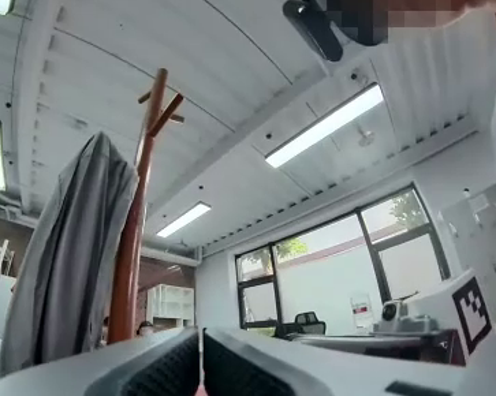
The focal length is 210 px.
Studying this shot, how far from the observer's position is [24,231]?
219.1 cm

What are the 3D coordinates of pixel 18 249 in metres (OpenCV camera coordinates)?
(-3.668, 0.705, 1.988)

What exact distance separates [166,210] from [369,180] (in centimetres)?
323.3

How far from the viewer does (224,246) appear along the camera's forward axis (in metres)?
4.521

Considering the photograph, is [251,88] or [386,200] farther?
[386,200]

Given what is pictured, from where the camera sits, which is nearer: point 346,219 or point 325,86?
point 325,86

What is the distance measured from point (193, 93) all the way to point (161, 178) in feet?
4.246

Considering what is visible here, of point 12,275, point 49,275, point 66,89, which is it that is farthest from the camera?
point 12,275

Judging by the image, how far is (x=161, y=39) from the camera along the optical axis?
1350 millimetres

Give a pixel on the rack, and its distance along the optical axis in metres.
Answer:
[130, 251], 0.234 metres

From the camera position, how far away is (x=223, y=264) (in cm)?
449.0

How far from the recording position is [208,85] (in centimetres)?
176.7

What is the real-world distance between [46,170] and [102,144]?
9.822 feet

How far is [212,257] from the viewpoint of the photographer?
4718 mm

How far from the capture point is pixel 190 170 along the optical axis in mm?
2586

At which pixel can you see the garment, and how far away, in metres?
(73,251), 0.175 metres

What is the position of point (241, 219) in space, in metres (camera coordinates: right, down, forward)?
(-0.125, 0.403, 3.960)

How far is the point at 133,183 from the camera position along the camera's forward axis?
277mm

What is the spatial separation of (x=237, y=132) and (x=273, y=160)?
487 mm
